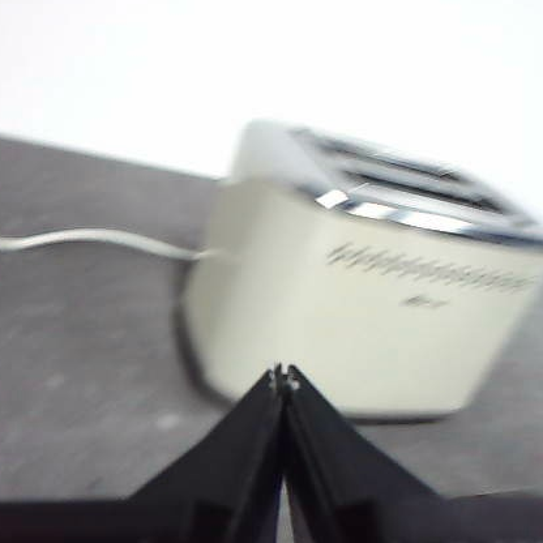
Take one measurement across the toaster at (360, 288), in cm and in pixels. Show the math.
Physical size ≈ 24.1 cm
Edges: (205, 243), (509, 332)
Size in pixels = √((509 - 205)² + (332 - 243)²) = 317 px
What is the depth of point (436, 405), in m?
0.475
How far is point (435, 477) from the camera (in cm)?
44.3
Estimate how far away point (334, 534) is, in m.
0.075
